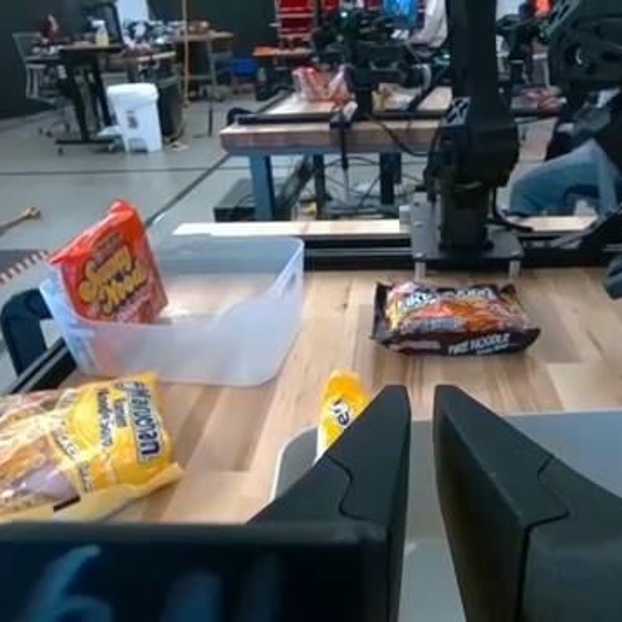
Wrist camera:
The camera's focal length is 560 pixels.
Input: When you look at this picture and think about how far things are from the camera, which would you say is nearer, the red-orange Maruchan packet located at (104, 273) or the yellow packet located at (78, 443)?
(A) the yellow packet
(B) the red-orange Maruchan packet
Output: A
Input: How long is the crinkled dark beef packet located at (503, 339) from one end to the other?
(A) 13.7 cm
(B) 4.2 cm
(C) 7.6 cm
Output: A
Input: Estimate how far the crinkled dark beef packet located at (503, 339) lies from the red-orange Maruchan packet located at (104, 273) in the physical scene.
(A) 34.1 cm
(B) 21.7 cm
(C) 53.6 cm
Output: A
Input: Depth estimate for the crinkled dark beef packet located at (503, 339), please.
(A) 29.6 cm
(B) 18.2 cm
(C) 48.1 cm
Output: C
